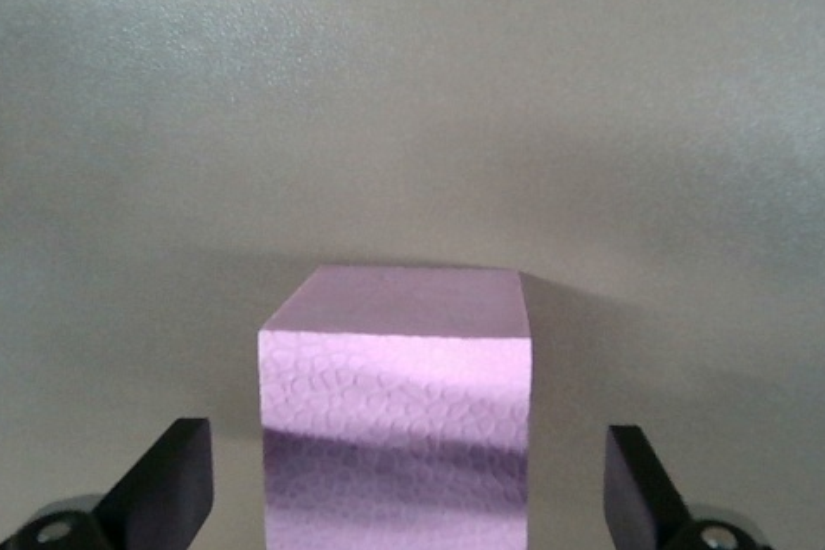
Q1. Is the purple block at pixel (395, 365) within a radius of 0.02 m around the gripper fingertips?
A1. No

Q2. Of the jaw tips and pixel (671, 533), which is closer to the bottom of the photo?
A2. Pixel (671, 533)

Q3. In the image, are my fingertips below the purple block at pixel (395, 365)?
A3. Yes

